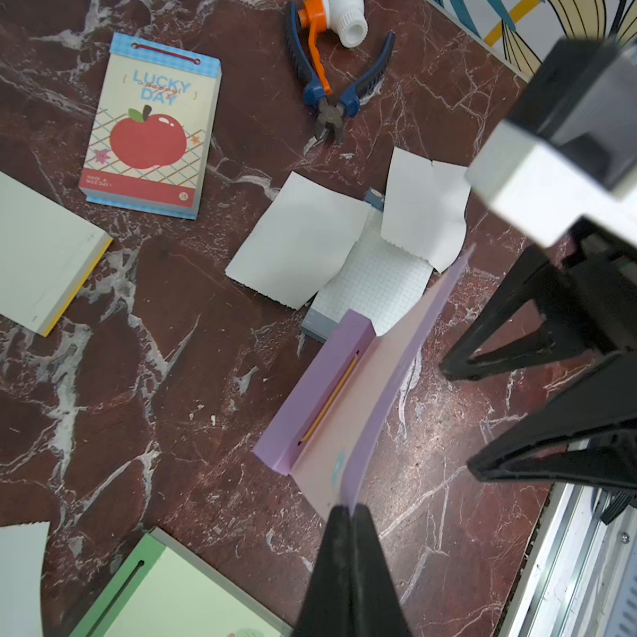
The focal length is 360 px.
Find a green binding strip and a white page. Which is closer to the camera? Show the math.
Green binding strip: at (149, 549), depth ≈ 26.3 cm
White page: at (294, 250), depth ≈ 32.5 cm
Compare the depths: 26.3 < 32.5
Answer: green binding strip
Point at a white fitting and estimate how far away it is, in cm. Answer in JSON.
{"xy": [340, 25], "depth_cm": 36.4}
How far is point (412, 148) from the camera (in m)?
0.390
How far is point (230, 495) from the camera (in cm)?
29.7
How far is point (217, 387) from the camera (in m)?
0.309
